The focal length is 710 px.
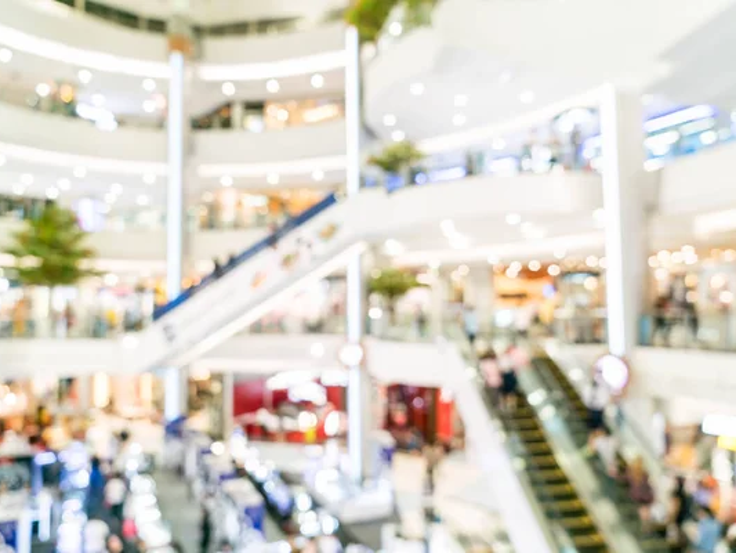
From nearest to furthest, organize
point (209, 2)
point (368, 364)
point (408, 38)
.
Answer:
point (408, 38)
point (368, 364)
point (209, 2)

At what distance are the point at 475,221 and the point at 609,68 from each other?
3.65 m

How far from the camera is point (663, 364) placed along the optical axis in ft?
35.6

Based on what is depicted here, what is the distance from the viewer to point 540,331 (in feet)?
43.6

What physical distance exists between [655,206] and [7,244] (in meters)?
15.8

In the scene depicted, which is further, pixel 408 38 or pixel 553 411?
pixel 408 38

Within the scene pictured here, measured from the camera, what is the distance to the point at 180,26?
793 inches

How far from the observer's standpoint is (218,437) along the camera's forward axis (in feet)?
70.9

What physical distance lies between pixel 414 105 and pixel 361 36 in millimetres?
3726

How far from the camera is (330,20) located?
20.3 m

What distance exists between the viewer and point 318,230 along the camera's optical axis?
1531 cm

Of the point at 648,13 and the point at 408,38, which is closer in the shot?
the point at 648,13

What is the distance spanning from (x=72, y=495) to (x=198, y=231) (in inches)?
368

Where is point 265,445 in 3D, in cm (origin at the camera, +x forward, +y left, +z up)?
(2078, 301, -497)

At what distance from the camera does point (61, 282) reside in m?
16.4

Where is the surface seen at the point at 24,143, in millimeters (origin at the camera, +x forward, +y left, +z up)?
(18078, 8830, 3422)

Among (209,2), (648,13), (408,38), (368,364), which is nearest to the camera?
(648,13)

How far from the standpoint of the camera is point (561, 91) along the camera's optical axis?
1410 centimetres

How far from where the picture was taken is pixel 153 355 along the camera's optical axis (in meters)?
16.3

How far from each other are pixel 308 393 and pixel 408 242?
726cm

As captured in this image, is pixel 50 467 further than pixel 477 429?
Yes

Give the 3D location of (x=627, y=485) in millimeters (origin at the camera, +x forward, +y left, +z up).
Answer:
(9013, -3293, -2654)

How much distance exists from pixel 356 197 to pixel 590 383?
20.6 ft
